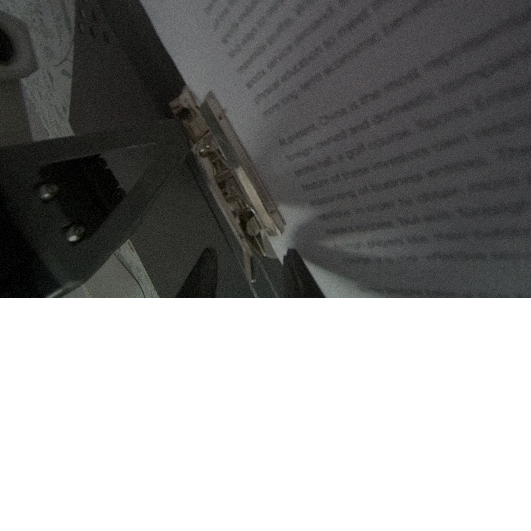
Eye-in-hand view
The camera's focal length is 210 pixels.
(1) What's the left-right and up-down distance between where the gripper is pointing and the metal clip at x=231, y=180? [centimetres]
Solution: Left: 0.9 cm, up: 2.1 cm
